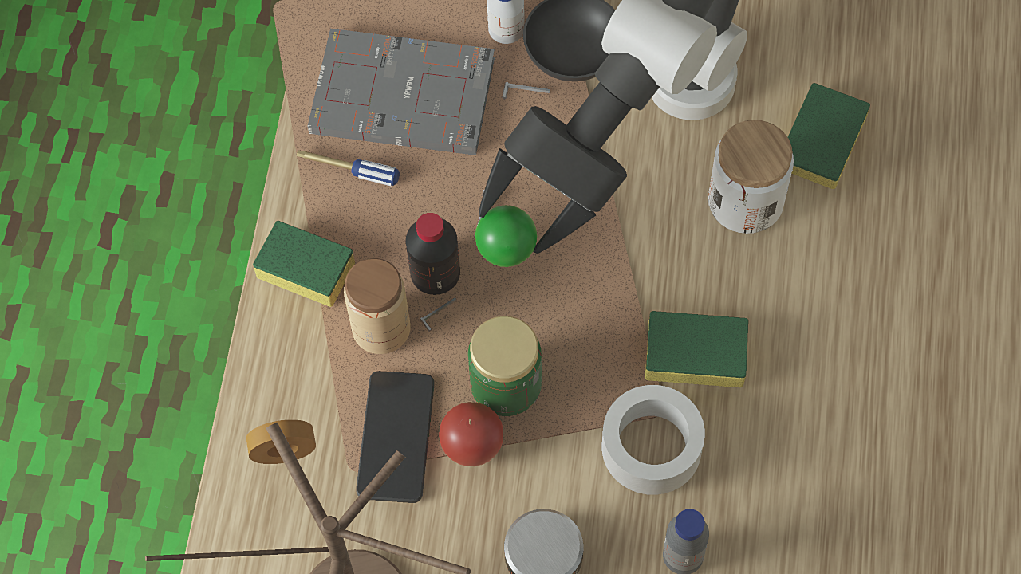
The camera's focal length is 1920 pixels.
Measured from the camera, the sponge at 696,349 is two hundred fifteen centimetres away.
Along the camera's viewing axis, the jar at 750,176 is two hundred fourteen centimetres out.
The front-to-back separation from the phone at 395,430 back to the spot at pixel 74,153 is one hundred fifteen centimetres.
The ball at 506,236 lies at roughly two hundred four centimetres from the camera.
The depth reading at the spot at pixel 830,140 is two hundred twenty-seven centimetres.
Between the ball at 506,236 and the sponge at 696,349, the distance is twenty-seven centimetres.
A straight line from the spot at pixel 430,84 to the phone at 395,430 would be forty-four centimetres long.
